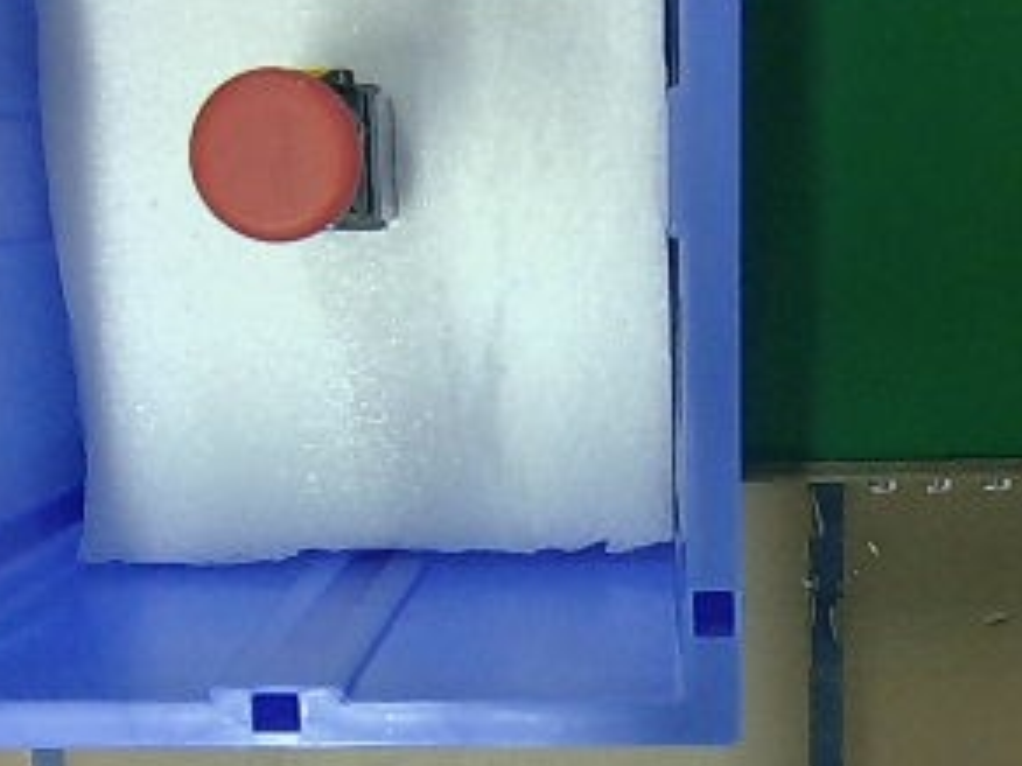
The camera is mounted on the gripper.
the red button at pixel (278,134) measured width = 0.038 m.
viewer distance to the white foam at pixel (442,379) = 0.444 m.
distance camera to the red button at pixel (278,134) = 0.357 m.
